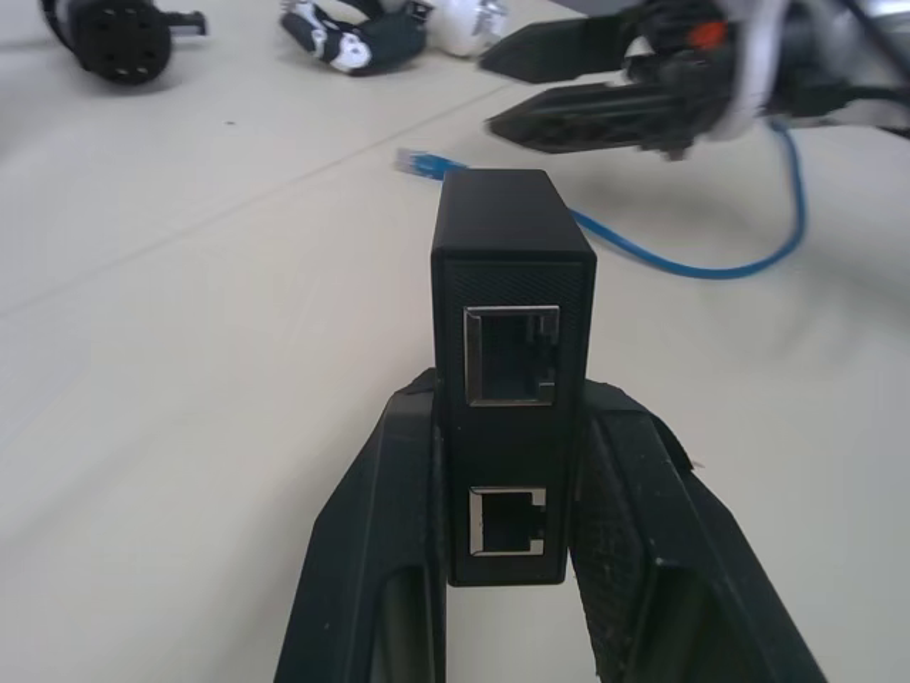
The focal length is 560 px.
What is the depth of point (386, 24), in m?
0.372
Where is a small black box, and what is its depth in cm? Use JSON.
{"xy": [514, 259], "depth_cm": 7.1}
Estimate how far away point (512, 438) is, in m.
0.078
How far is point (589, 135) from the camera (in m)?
0.228
